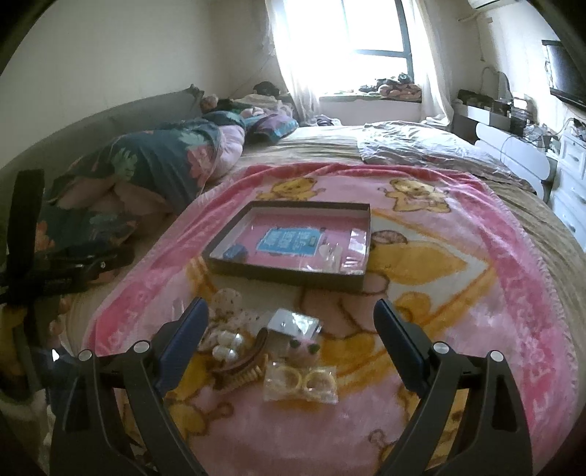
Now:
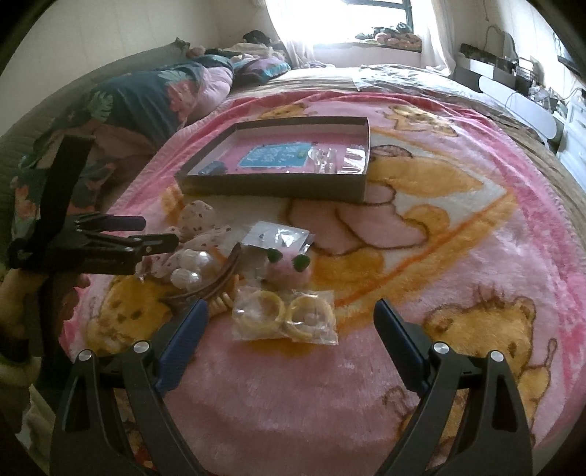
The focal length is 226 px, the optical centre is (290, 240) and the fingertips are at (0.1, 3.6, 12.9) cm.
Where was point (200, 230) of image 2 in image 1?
[232, 314]
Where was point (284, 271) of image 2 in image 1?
[302, 354]
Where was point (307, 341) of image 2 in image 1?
[316, 401]
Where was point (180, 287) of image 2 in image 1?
[219, 360]
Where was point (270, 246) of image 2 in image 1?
[289, 332]
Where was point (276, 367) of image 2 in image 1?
[295, 418]
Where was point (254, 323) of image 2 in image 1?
[280, 389]
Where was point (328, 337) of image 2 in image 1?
[331, 398]
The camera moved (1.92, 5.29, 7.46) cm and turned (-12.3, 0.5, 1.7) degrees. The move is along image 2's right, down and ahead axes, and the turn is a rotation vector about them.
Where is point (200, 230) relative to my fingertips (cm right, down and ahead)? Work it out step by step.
Same point in image 1: (232, 314)
Lens distortion: too large to triangulate
Depth by eye ≈ 24.5 cm
Right of the camera ≈ -10.4 cm
Down from the camera ≈ -1.1 cm
From the fingertips = (right, down, depth) - fingertips = (-10.4, -1.1, 24.5) - (0.1, 3.6, 12.9) = (-10.5, -4.7, 11.6) cm
Would the fingertips close on that exact spot? no
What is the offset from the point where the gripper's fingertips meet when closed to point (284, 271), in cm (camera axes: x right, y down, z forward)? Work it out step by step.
Same point in image 1: (302, 354)
Lens distortion: too large to triangulate
Depth by eye ≈ 18.4 cm
Right of the camera = (x - centre x) × depth / focal length = (284 - 290) × 18.4 / 226 = -0.5 cm
Down from the camera = (y - centre y) × depth / focal length = (271 - 240) × 18.4 / 226 = 2.5 cm
From the fingertips = (right, down, depth) - fingertips = (-0.5, 2.5, 18.4) - (0.1, 3.6, 12.9) = (-0.6, -1.1, 5.5) cm
Would the fingertips close on that exact spot? no
